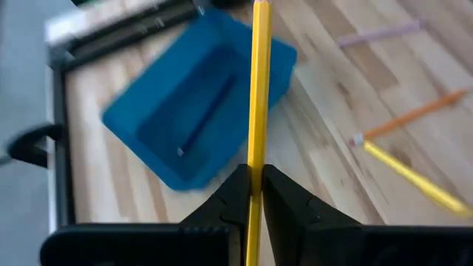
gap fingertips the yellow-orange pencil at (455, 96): 386 mm
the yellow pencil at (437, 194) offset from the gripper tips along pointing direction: 155 mm
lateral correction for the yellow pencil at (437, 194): right
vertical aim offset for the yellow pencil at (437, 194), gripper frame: down: 114 mm
